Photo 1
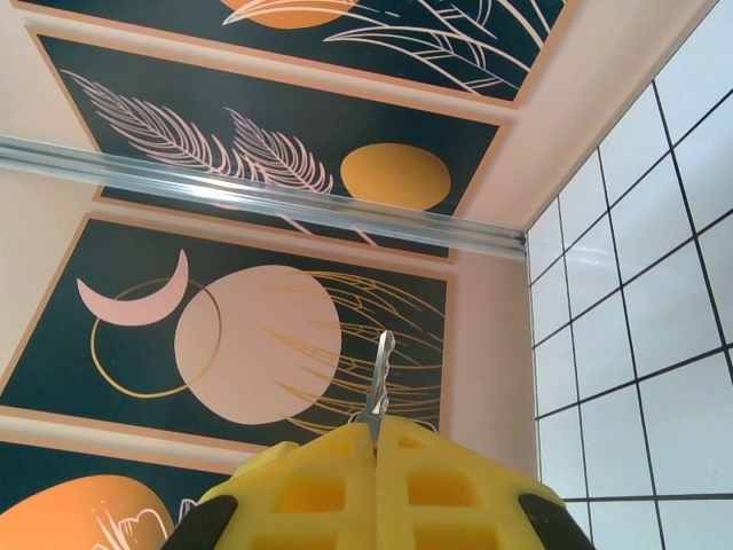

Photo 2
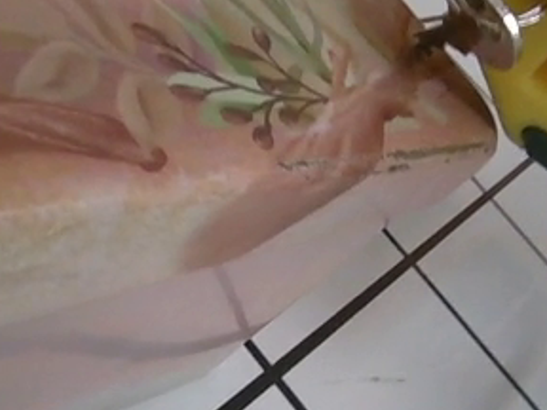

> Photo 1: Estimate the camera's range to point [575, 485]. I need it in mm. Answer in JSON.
{"estimate_mm": 489}
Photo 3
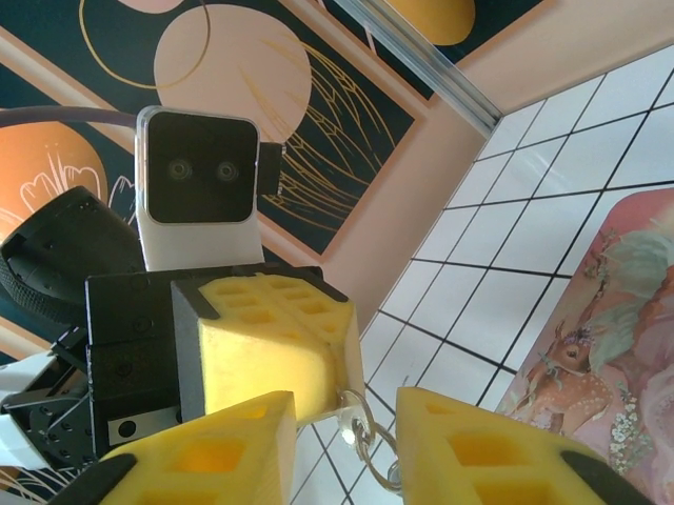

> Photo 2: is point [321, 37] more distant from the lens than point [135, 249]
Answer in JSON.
{"estimate": true}
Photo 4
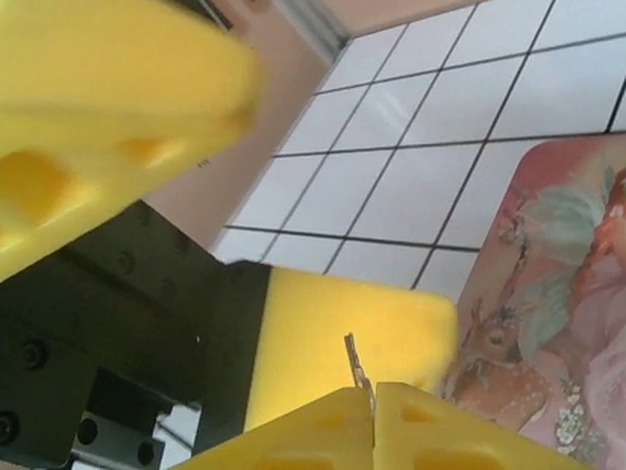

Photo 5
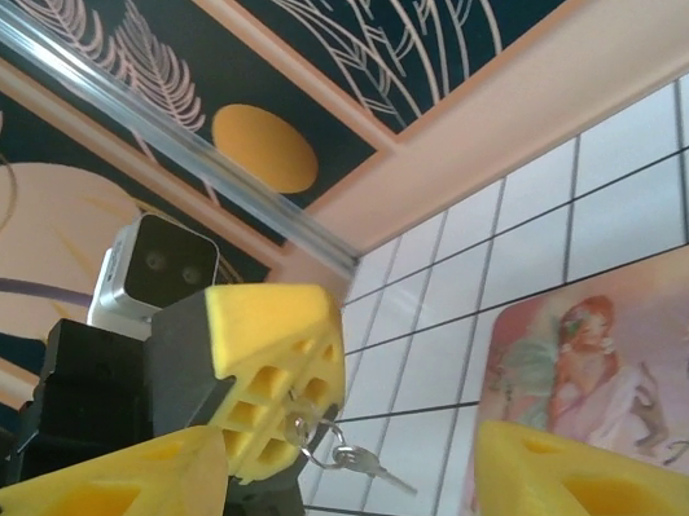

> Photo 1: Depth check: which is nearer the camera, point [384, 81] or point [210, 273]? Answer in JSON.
{"estimate": "point [384, 81]"}
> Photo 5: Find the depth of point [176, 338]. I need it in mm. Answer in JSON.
{"estimate_mm": 162}
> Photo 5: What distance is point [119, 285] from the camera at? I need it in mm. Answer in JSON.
{"estimate_mm": 202}
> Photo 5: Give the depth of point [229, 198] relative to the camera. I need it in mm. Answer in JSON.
{"estimate_mm": 839}
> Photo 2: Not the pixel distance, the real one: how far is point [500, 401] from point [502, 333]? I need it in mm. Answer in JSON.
{"estimate_mm": 37}
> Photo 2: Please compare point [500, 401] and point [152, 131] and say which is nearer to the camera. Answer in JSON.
{"estimate": "point [152, 131]"}
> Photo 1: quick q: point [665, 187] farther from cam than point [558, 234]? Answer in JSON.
{"estimate": false}
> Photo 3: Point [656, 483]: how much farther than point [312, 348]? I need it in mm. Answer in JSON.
{"estimate_mm": 57}
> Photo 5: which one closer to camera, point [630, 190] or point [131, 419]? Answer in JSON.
{"estimate": "point [131, 419]"}
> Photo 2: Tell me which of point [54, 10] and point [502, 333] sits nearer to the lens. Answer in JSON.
{"estimate": "point [54, 10]"}
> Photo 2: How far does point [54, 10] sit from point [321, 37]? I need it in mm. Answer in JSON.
{"estimate_mm": 47}
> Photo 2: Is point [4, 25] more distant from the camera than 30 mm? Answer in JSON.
{"estimate": true}
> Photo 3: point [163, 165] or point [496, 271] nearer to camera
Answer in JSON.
{"estimate": "point [163, 165]"}
